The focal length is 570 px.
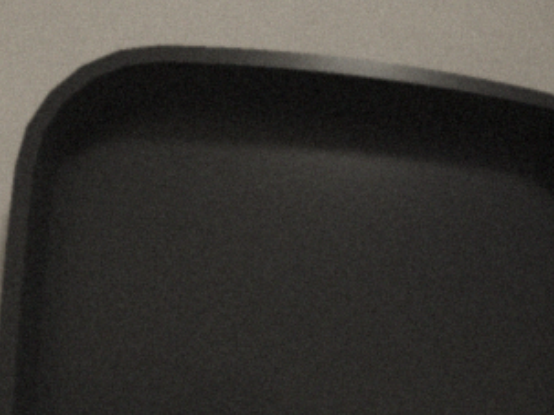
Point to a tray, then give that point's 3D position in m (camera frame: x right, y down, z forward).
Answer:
[330, 319], at (0.020, 0.040, 0.205)

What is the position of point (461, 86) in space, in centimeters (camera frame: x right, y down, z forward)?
(7.1, -4.6, 20.6)

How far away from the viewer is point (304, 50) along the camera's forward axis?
0.23 meters

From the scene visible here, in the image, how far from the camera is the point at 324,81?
0.21m

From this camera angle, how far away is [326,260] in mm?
210

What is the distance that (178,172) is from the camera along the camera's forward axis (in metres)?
0.21

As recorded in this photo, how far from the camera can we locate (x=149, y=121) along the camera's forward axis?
214 millimetres

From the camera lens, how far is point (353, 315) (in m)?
0.21

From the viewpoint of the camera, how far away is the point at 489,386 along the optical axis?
0.21 m

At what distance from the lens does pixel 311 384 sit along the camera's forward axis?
0.20 meters
